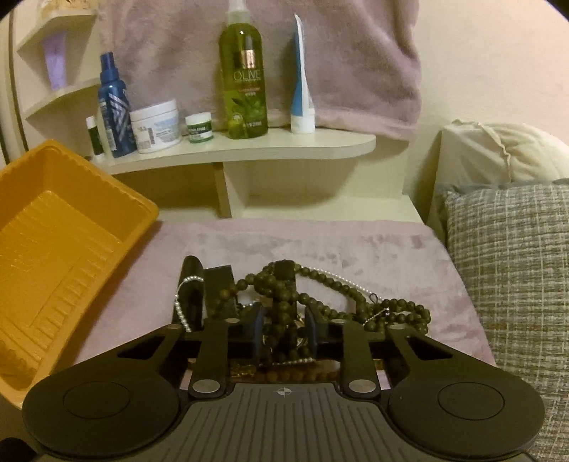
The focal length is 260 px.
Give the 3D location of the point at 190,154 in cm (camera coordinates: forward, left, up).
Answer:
(26.4, 10.1, 9.9)

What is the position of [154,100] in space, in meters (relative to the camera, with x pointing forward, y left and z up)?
(0.293, 0.176, 0.198)

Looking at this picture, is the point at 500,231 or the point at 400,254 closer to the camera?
the point at 500,231

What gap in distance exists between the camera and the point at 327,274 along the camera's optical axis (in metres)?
0.24

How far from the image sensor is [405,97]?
258 millimetres

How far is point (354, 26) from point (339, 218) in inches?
9.43

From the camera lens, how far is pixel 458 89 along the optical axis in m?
0.27

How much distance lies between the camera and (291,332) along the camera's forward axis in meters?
0.16

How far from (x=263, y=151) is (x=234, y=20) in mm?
158

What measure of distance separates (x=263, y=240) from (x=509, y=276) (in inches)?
9.67

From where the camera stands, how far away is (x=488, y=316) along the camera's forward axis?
17.0 cm

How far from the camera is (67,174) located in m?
0.26

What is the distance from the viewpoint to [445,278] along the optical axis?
21.9 centimetres

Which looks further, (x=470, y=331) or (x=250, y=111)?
(x=250, y=111)

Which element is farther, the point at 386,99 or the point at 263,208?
the point at 263,208

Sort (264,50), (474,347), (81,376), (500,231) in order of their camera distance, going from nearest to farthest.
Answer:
(81,376), (474,347), (500,231), (264,50)

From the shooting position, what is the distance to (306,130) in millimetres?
280

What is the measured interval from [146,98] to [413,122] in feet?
1.17

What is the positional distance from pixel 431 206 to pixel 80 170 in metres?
0.50

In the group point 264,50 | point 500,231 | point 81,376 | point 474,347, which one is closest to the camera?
point 81,376

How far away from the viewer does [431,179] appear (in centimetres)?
36.1

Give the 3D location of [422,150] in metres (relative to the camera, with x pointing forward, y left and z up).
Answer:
(0.336, -0.205, 0.140)

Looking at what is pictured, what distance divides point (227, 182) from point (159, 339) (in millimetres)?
235
